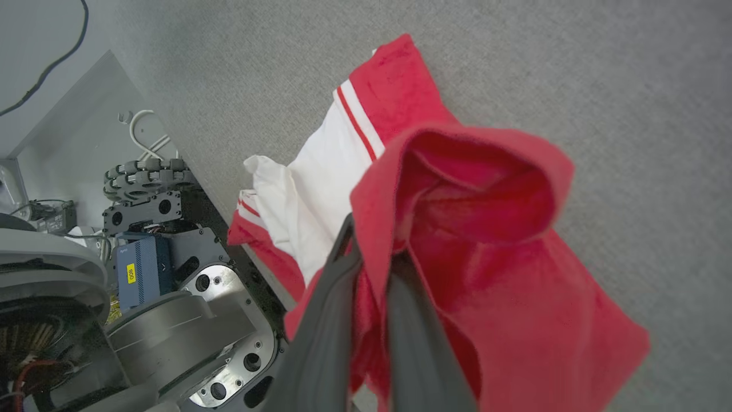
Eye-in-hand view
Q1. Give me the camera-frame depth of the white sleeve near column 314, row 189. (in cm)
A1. 19.9 centimetres

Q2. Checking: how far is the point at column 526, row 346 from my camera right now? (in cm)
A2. 16.2 centimetres

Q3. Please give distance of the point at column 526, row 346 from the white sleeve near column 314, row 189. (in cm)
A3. 16.6 centimetres

